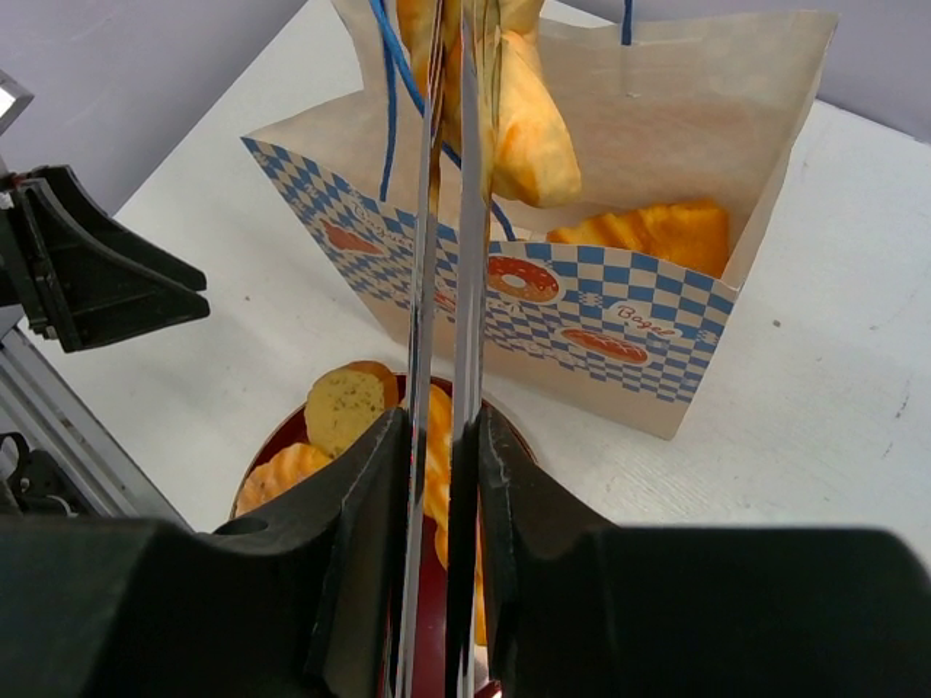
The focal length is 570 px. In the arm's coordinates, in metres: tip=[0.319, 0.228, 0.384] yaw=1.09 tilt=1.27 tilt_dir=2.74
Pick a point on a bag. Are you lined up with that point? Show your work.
Bag: at (693, 112)
Where the gripper would land, going straight down: (559, 530)
Gap right in the picture: about 0.108 m
Gap up in the picture: about 0.222 m
Picture right, in the arm's axes = (cos(yaw), sin(yaw)) = (cos(1.09), sin(1.09)) = (0.462, 0.887)
Picture up, in the arm's axes = (-sin(yaw), cos(yaw)) = (-0.887, 0.462)
Move = gap right * picture right + gap up * picture up = 0.108 * (0.462, 0.887) + 0.222 * (-0.887, 0.462) = (-0.147, 0.198) m
Goal = tip + move = (0.319, 0.228) + (-0.147, 0.198) = (0.172, 0.426) m
Length of the move = sqrt((-0.147)^2 + 0.198^2) = 0.247 m
Lined up (within 0.02 m)? 0.247 >= 0.02, so no
